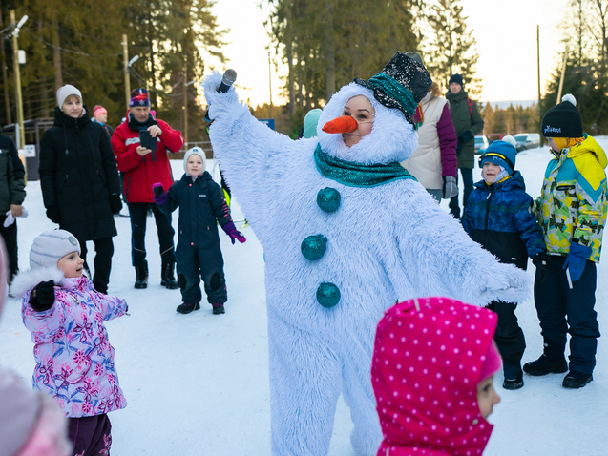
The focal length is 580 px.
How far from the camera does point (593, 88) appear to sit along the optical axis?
33169mm

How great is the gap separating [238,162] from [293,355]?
3.17 feet

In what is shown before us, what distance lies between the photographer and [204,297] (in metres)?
5.97

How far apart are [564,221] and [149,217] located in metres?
8.23

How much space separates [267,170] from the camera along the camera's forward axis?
108 inches

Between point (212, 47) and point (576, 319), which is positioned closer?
point (576, 319)

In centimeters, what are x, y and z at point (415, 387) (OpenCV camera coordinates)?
(26, 37, 136)

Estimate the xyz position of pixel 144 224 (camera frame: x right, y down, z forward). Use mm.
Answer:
(-1638, -35, 5914)

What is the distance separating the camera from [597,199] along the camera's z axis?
3.47m

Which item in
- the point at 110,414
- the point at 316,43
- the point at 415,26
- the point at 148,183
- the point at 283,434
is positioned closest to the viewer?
the point at 283,434

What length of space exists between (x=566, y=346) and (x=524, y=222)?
4.19 feet

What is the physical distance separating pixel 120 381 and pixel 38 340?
1496 mm

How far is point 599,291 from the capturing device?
5.41 m

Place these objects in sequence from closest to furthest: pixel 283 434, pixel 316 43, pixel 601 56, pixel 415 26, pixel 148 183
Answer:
pixel 283 434
pixel 148 183
pixel 316 43
pixel 415 26
pixel 601 56

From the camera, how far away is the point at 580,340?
3612 mm

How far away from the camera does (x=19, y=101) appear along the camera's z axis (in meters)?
18.1

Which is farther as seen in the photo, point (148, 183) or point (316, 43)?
point (316, 43)

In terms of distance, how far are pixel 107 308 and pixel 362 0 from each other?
18545 millimetres

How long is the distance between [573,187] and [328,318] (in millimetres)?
2014

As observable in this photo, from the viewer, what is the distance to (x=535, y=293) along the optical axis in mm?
3848

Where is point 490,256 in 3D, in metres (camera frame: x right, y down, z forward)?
(0.69, 0.10, 2.19)

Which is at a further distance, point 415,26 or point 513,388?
point 415,26

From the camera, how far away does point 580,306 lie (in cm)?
358
